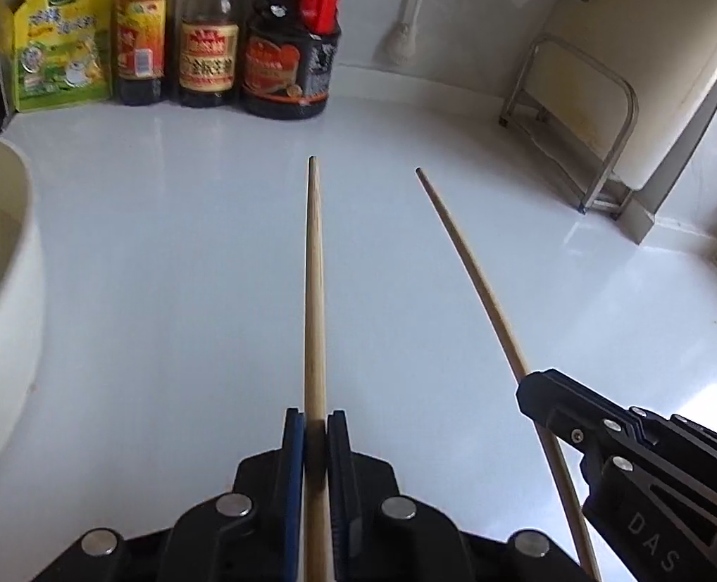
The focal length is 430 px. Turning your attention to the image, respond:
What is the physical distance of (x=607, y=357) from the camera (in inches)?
12.32

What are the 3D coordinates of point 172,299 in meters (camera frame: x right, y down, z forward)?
(-0.113, 0.004, 0.246)

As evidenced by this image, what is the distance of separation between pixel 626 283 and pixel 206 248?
1.341 feet

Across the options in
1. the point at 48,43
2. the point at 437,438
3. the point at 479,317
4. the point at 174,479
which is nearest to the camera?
the point at 174,479

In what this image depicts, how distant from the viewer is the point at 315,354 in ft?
0.463

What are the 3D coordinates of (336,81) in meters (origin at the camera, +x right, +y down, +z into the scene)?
(-0.023, -0.272, 0.511)

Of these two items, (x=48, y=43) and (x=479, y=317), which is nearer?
(x=479, y=317)

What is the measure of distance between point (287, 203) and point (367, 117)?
0.718ft

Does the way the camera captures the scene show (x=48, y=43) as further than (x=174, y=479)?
Yes

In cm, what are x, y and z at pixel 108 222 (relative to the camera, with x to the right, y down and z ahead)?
(-18.3, -5.3, 27.7)

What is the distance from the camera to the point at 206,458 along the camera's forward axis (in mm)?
188

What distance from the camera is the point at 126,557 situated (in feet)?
0.185

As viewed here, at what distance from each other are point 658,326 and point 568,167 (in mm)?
239

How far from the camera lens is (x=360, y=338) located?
0.263 meters

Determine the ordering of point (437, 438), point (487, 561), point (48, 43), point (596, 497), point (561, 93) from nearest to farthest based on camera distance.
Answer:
point (487, 561) < point (596, 497) < point (437, 438) < point (48, 43) < point (561, 93)

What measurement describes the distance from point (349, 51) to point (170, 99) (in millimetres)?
232

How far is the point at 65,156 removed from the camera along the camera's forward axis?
0.321 m

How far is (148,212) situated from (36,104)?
284mm

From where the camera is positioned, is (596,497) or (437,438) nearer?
(596,497)

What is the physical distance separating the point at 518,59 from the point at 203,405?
611 mm

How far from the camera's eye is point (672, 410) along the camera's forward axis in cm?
29.2

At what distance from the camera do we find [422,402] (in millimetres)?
242

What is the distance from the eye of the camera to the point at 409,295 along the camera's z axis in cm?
29.8
